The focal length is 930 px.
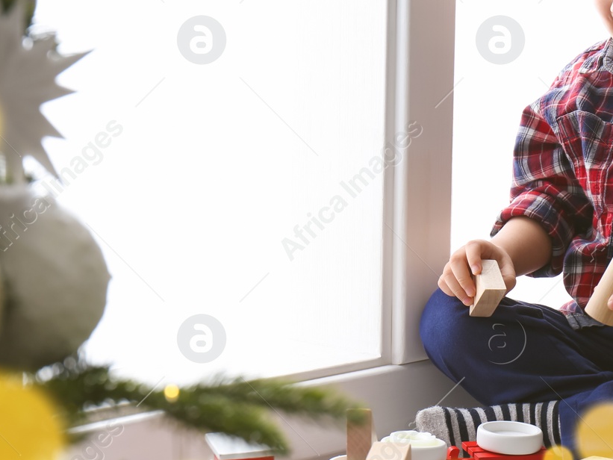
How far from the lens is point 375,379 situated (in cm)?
112

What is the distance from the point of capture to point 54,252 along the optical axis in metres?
0.39

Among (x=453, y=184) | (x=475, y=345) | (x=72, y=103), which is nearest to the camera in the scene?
(x=72, y=103)

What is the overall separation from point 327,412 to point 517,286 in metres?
0.99

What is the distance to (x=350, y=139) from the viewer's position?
1.10 m

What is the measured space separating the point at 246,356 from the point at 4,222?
2.17 ft

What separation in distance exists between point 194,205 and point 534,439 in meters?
0.42

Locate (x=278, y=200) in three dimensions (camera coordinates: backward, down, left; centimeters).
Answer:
(-105, -3, 3)

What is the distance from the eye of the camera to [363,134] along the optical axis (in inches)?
43.7

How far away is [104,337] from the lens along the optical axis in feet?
2.94

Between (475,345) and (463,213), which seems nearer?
(475,345)

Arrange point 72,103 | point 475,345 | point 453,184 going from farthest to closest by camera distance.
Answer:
point 453,184
point 475,345
point 72,103

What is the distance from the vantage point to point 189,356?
0.96 m

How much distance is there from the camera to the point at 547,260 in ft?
3.83

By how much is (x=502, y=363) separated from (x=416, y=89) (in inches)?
13.2

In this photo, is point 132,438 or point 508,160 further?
point 508,160

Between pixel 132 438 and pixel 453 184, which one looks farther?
pixel 453 184

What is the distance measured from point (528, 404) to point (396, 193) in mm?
290

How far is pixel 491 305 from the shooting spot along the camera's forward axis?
3.33 feet

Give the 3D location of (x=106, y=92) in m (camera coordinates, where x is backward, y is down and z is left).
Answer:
(-0.89, -0.13, 0.19)

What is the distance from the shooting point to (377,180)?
1.12m

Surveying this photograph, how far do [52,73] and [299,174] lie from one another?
66 cm

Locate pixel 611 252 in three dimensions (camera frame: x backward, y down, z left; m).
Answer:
(-1.11, 0.03, -0.37)
